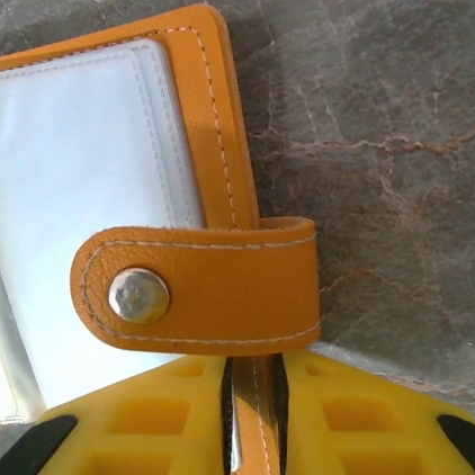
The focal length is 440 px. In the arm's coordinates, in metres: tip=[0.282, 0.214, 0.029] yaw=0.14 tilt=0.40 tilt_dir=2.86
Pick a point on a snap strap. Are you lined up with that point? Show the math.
Snap strap: pixel (218, 285)
Spot straight below the gripper: (257, 366)
Gap right in the picture ≈ 0.000 m
Gap up in the picture ≈ 0.029 m
Picture right, in the arm's axes = (cos(yaw), sin(yaw)) = (cos(0.14), sin(0.14)) = (0.990, 0.140)
Picture up, in the arm's axes = (-sin(yaw), cos(yaw)) = (-0.140, 0.990)
Move = gap right · picture right + gap up · picture up = 0.000 · (0.990, 0.140) + 0.029 · (-0.140, 0.990) = (-0.004, 0.029) m
Goal = tip + move = (0.282, 0.214) + (-0.004, 0.029) = (0.278, 0.243) m
Length of the move = √((-0.004)² + 0.029²) = 0.029 m
Lined up (within 0.02 m)? 0.029 ≥ 0.02, so no
